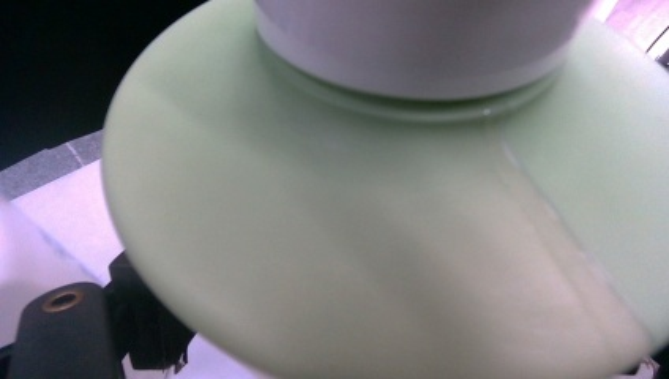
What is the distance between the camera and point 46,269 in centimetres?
32.3

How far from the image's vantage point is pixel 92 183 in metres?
0.390

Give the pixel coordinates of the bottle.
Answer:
[379,237]

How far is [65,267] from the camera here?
325 mm

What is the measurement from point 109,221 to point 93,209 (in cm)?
2.7

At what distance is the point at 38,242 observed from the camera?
342mm

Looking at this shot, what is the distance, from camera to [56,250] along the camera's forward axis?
33.6 centimetres

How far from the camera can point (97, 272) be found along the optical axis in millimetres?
323

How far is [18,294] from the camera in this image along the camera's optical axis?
0.303 metres

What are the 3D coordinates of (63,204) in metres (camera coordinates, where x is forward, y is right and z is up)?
(0.370, -0.294, -0.017)

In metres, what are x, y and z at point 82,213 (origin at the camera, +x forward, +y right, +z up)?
(0.363, -0.268, -0.027)

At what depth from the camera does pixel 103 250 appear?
0.338 m
